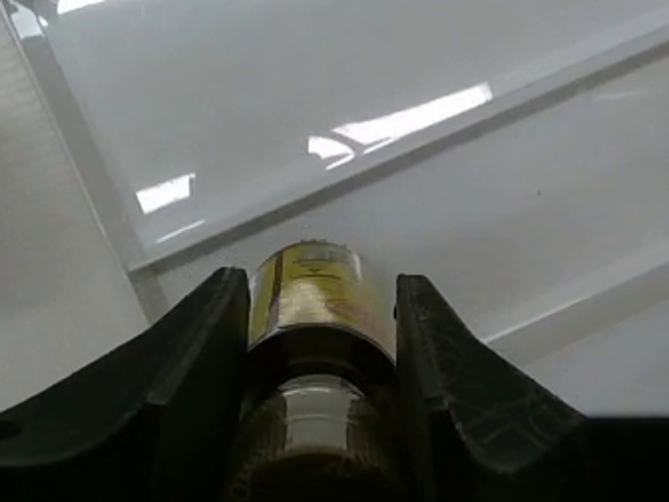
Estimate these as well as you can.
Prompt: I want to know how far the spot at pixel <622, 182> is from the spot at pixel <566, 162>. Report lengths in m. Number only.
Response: 0.023

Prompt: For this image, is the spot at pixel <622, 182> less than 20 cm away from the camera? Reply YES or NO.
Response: NO.

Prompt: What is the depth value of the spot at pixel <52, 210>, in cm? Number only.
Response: 26.8

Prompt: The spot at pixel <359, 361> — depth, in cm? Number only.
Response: 12.4

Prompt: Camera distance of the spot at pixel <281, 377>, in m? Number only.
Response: 0.123

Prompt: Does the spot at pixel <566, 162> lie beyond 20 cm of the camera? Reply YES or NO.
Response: YES.

